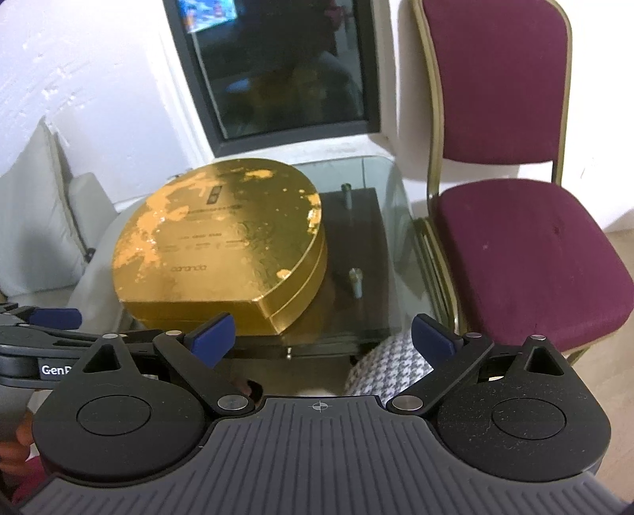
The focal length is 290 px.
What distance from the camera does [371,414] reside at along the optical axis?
2.12 inches

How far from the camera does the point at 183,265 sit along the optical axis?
37.6cm

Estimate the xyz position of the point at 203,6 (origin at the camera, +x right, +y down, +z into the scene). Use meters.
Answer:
(-0.287, -0.581, 0.490)

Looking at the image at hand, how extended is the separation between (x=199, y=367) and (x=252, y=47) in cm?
75.3

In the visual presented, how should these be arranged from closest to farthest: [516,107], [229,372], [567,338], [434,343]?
[434,343] → [567,338] → [516,107] → [229,372]

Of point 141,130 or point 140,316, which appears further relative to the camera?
point 141,130

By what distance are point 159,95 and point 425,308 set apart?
698 millimetres

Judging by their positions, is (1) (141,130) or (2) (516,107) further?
(1) (141,130)

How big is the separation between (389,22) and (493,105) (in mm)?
269

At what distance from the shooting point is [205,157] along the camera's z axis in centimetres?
75.1

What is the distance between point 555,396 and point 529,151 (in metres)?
0.67

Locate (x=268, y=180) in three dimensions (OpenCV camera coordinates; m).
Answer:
(-0.092, -0.115, 0.483)

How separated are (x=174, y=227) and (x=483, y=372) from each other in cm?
45.9

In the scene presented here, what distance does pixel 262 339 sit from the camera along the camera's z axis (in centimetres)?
41.2

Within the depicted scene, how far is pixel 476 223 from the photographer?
48.7cm

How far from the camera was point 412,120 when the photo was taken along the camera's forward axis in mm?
605

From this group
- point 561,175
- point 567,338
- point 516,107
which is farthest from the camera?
point 561,175

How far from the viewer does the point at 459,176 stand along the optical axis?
636 mm

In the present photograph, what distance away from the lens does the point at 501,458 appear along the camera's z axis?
0.04m

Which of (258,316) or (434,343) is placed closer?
(434,343)

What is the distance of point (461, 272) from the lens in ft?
1.44

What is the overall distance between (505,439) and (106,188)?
99.6cm

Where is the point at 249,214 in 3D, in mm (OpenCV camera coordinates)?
(-109, -51, 428)
